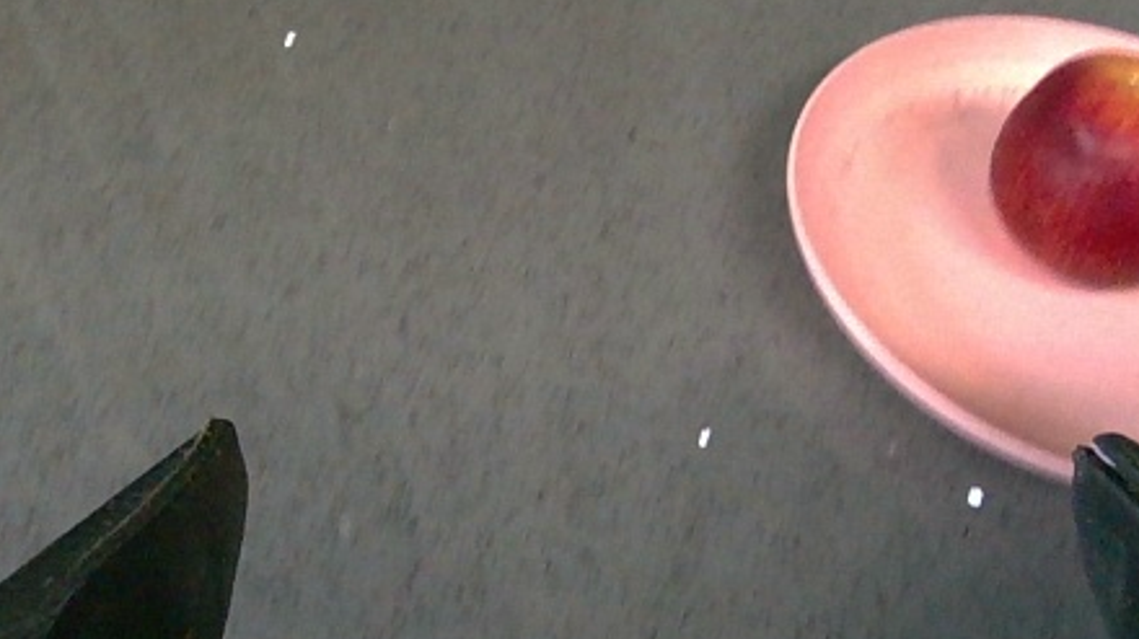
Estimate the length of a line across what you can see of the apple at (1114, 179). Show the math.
Real span ≈ 8.0 cm
Endpoints: (1097, 286), (1135, 56)
Span in the image = √((1135 − 1097)² + (286 − 56)²) = 233 px
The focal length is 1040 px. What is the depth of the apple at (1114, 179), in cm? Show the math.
Distance from the camera = focal length × real span ÷ span in the image = 1040 × 8.0 ÷ 233 = 35.7 cm
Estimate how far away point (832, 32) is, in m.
0.48
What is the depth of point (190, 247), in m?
0.39
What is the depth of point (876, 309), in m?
0.37
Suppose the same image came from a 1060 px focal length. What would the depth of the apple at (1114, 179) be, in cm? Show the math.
Distance from the camera = focal length × real span ÷ span in the image = 1060 × 8.0 ÷ 233 = 36.4 cm
